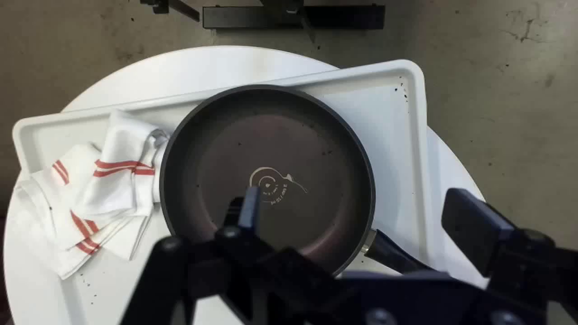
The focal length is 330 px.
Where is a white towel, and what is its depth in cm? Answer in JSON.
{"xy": [87, 199], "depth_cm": 48.4}
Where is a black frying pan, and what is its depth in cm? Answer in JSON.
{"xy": [263, 138], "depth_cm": 50.3}
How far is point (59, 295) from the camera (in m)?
0.620
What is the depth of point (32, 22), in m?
1.304
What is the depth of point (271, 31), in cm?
116.9
